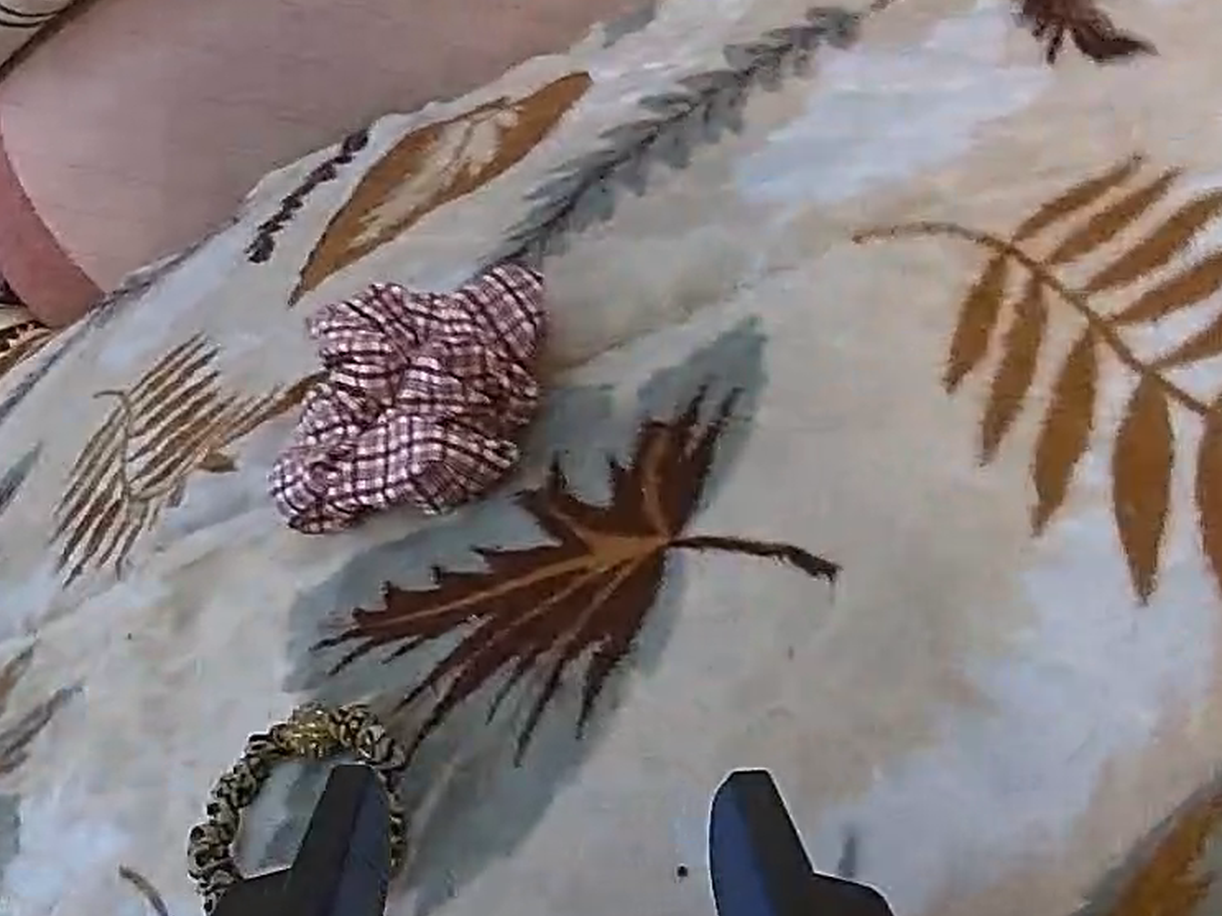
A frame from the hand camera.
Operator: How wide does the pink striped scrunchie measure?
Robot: 0.07 m
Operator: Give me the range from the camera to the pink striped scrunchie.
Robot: 0.27 m
